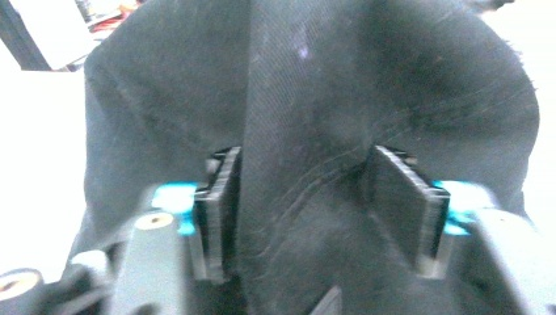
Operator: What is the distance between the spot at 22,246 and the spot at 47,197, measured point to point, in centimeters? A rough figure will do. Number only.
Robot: 5
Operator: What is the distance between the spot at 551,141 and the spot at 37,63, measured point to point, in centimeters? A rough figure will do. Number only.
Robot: 160
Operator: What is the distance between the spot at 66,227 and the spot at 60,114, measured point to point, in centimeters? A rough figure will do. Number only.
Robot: 20
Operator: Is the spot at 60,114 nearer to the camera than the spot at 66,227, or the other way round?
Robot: spot at 66,227
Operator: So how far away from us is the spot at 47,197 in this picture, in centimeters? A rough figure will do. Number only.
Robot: 24
